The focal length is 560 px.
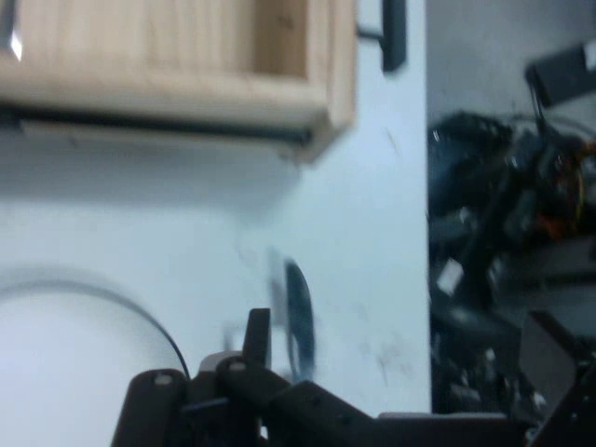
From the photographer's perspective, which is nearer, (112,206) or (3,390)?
(3,390)

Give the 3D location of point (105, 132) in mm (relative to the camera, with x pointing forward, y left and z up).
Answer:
(357, 122, 57)

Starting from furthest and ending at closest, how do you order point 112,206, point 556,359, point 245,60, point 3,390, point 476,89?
point 476,89 → point 245,60 → point 112,206 → point 3,390 → point 556,359

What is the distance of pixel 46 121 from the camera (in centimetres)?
34.5

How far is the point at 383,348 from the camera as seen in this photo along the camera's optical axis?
42.3 centimetres

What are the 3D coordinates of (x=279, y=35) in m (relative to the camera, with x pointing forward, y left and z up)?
(0.424, 0.014, 0.140)

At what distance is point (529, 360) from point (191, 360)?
27.3cm

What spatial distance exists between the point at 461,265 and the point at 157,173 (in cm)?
43.8

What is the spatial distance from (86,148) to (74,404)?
176 mm

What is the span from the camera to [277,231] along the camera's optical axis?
16.67 inches

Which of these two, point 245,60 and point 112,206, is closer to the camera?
point 112,206

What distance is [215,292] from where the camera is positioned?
405mm

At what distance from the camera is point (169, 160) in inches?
16.43

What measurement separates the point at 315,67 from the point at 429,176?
0.575 metres

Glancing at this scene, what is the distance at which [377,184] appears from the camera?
1.473 ft

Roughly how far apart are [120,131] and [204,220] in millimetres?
91

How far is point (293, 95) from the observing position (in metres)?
0.334

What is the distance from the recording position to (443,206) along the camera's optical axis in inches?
34.48

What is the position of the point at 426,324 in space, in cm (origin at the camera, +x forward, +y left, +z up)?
(43.4, -9.8, -7.8)

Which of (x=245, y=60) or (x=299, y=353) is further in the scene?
(x=245, y=60)

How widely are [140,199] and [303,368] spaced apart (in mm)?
167

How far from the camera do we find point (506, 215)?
74.2 centimetres

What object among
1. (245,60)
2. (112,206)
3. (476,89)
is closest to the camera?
(112,206)
